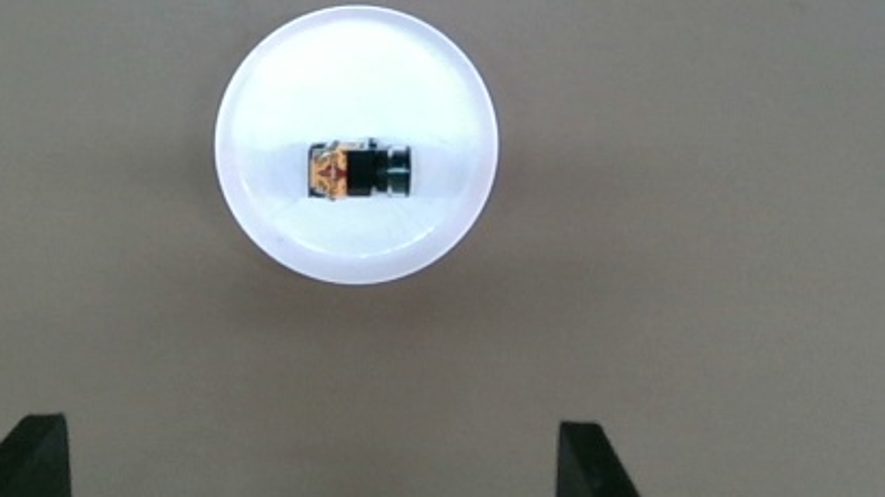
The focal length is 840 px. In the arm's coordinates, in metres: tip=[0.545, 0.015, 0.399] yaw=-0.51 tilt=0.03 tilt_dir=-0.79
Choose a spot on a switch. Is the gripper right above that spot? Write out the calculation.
Switch: pixel (356, 171)
Going straight down, the gripper lands at: (335, 160)
Error right in the picture ≈ 0.013 m
Error up in the picture ≈ -0.007 m
Picture right, in the arm's axes = (cos(yaw), sin(yaw)) = (cos(-0.51), sin(-0.51)) = (0.873, -0.488)
Picture up, in the arm's axes = (-sin(yaw), cos(yaw)) = (0.488, 0.873)
Move = error right · picture right + error up · picture up = 0.013 · (0.873, -0.488) + (-0.007) · (0.488, 0.873) = (0.008, -0.012) m
Target = tip + move = (0.545, 0.015) + (0.008, -0.012) = (0.553, 0.003) m
Length of the move = √(0.008² + (-0.012)²) = 0.014 m
Lined up (within 0.02 m)? 0.014 < 0.02, so yes
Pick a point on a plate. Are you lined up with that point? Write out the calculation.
Plate: pixel (360, 59)
Going straight down, the gripper lands at: (335, 160)
Error right in the picture ≈ 0.017 m
Error up in the picture ≈ 0.063 m
Picture right, in the arm's axes = (cos(yaw), sin(yaw)) = (cos(-0.51), sin(-0.51)) = (0.873, -0.488)
Picture up, in the arm's axes = (-sin(yaw), cos(yaw)) = (0.488, 0.873)
Move = error right · picture right + error up · picture up = 0.017 · (0.873, -0.488) + 0.063 · (0.488, 0.873) = (0.046, 0.047) m
Target = tip + move = (0.545, 0.015) + (0.046, 0.047) = (0.591, 0.062) m
Length of the move = √(0.046² + 0.047²) = 0.066 m
Lined up (within 0.02 m)? 0.066 ≥ 0.02, so no
